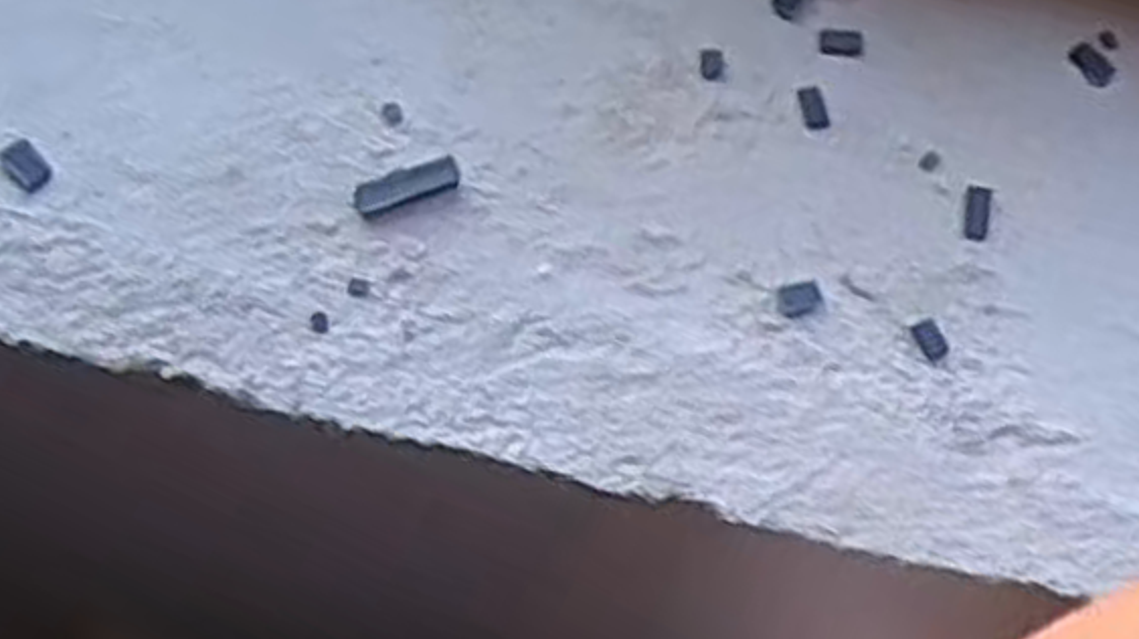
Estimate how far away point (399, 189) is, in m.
0.439
